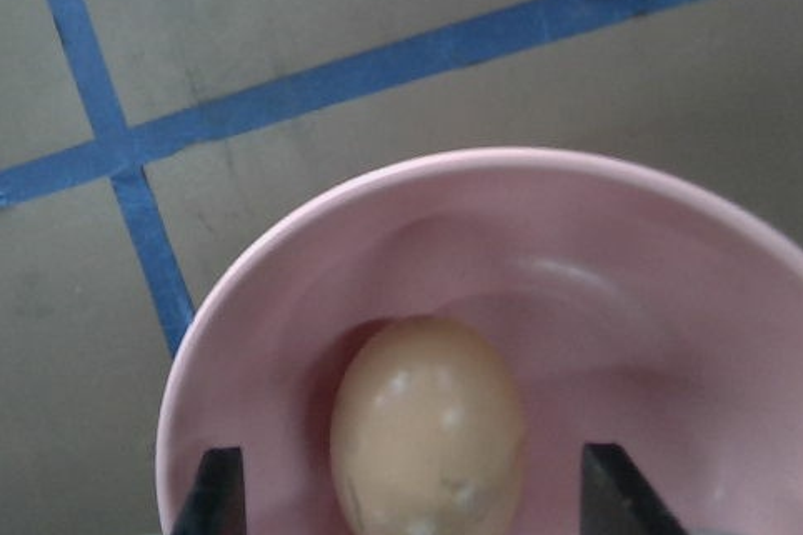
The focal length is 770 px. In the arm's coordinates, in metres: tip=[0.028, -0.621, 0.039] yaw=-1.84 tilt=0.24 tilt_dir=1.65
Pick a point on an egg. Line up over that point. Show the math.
Egg: at (428, 425)
Spot straight below the gripper: (409, 481)
Offset right in the picture ≈ 0.004 m
Offset up in the picture ≈ 0.012 m
Picture right, in the arm's axes = (cos(yaw), sin(yaw)) = (cos(-1.84), sin(-1.84)) = (-0.266, -0.964)
Picture up, in the arm's axes = (-sin(yaw), cos(yaw)) = (0.964, -0.266)
Move = offset right * picture right + offset up * picture up = 0.004 * (-0.266, -0.964) + 0.012 * (0.964, -0.266) = (0.011, -0.007) m
Goal = tip + move = (0.028, -0.621) + (0.011, -0.007) = (0.039, -0.628) m
Length of the move = sqrt(0.011^2 + (-0.007)^2) = 0.013 m
Lined up before the move (within 0.02 m)? 0.013 < 0.02, so yes
